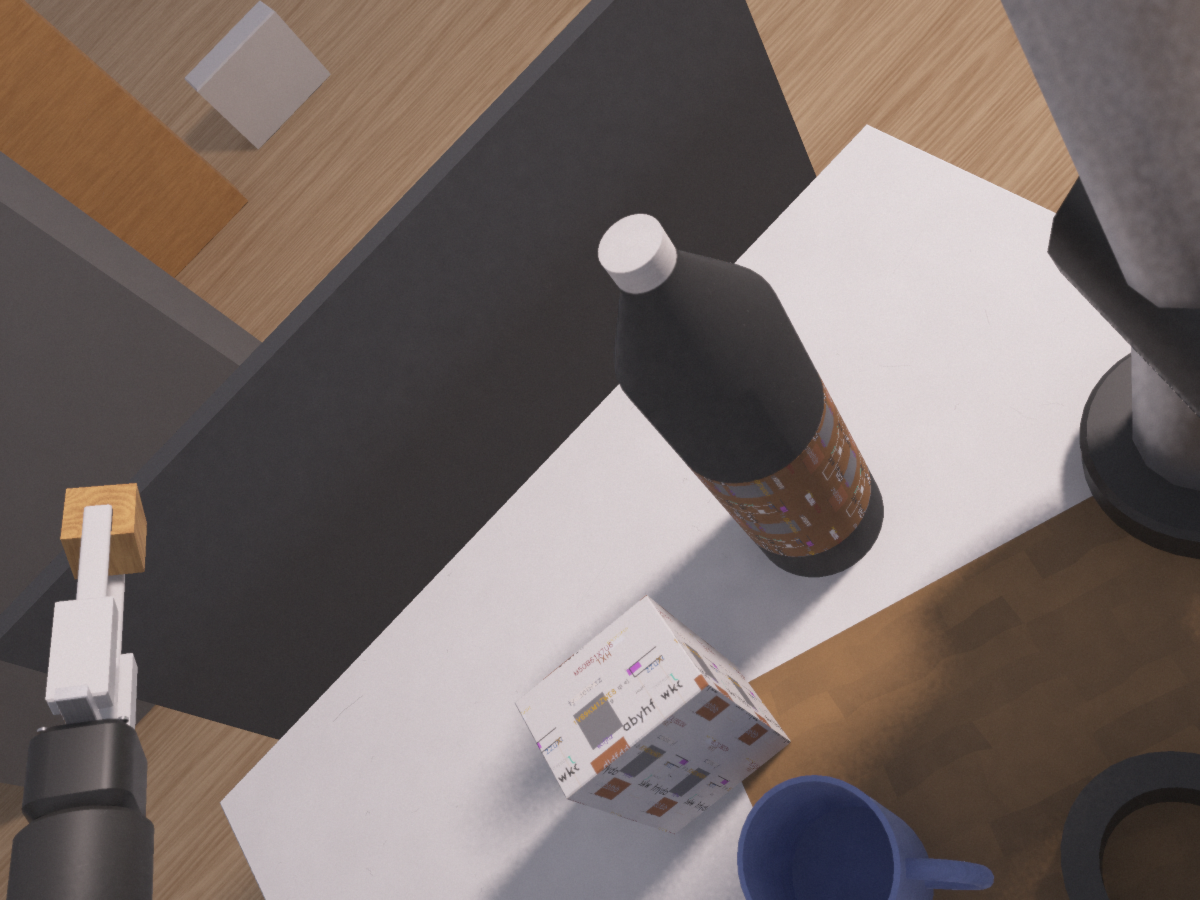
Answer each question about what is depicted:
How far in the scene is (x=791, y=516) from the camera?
574mm

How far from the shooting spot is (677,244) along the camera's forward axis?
0.93 m

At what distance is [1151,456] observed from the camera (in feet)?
1.80

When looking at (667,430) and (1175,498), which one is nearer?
(667,430)

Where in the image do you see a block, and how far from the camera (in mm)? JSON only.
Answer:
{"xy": [122, 526], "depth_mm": 508}

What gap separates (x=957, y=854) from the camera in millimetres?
554

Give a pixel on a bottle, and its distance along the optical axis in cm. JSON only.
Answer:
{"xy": [739, 400], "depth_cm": 46.8}

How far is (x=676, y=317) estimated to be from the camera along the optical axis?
0.45 metres

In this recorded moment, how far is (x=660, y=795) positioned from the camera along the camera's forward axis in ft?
1.87

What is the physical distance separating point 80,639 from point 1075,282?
1.570 ft

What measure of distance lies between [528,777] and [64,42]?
197.8cm

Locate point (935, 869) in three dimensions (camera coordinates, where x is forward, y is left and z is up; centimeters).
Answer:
(48.1, -16.0, -20.1)

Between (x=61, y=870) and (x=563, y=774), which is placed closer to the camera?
(x=61, y=870)

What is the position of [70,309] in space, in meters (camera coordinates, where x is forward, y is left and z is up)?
(1.352, 0.711, 0.189)

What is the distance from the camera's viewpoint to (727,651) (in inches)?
26.12

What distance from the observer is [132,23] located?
3.17 meters

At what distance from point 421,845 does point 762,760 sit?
25.4 centimetres

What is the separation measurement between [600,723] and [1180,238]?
0.34 m
